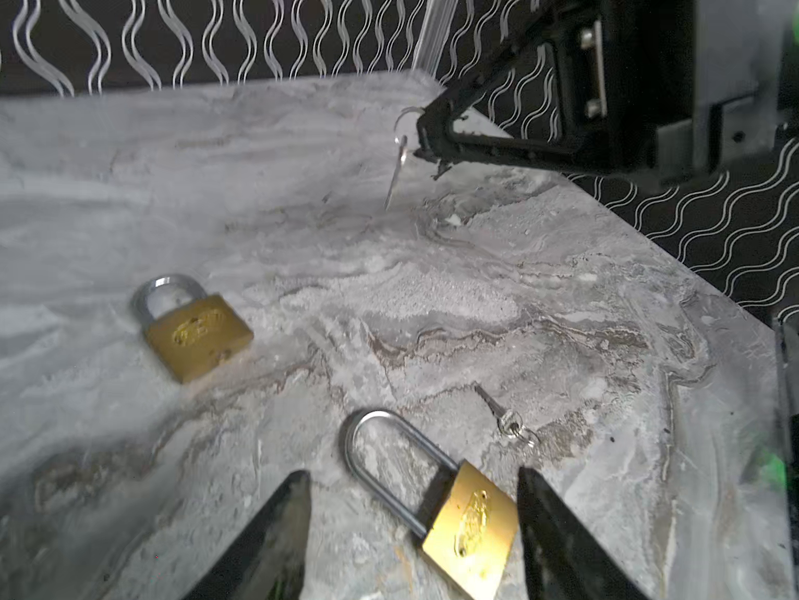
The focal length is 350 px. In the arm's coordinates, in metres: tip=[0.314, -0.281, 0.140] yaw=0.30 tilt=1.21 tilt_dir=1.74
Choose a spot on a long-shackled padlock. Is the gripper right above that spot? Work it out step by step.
Long-shackled padlock: pixel (468, 531)
Going straight down, the gripper lands at: (332, 557)
Offset right in the image ~ 0.073 m
Offset up in the image ~ 0.012 m
Image right, in the arm's axes = (cos(yaw), sin(yaw)) = (cos(0.30), sin(0.30)) = (0.955, 0.296)
Image up, in the arm's axes = (-sin(yaw), cos(yaw)) = (-0.296, 0.955)
Move = offset right * image right + offset up * image up = 0.073 * (0.955, 0.296) + 0.012 * (-0.296, 0.955) = (0.066, 0.033) m
New position = tip + move = (0.314, -0.281) + (0.066, 0.033) = (0.380, -0.248) m
Length of the move = sqrt(0.066**2 + 0.033**2) = 0.074 m
Lined up (within 0.02 m)? 0.074 >= 0.02, so no
